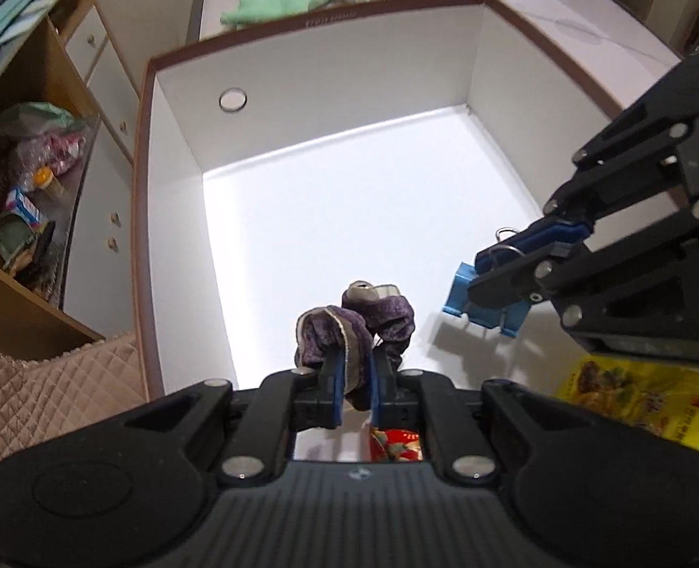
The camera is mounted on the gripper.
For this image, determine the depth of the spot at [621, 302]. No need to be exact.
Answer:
9 cm, roughly.
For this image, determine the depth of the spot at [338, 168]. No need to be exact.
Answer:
29 cm, roughly.
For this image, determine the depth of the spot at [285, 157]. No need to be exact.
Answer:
30 cm, roughly.
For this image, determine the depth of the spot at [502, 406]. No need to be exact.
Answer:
9 cm, roughly.
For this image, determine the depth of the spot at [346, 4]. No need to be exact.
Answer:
21 cm, roughly.
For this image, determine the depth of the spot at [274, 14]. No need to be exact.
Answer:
38 cm, roughly.
